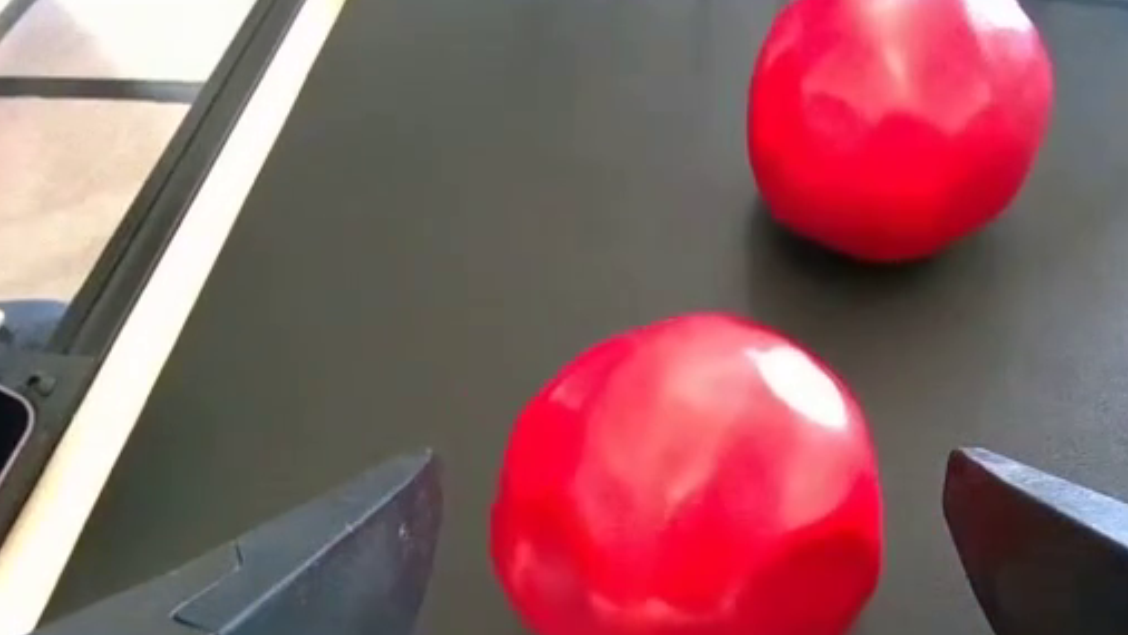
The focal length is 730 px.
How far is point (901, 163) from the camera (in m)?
0.156
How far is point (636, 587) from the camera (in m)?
0.099
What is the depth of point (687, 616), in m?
0.099
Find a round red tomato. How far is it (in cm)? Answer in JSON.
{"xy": [901, 81], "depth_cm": 15.1}
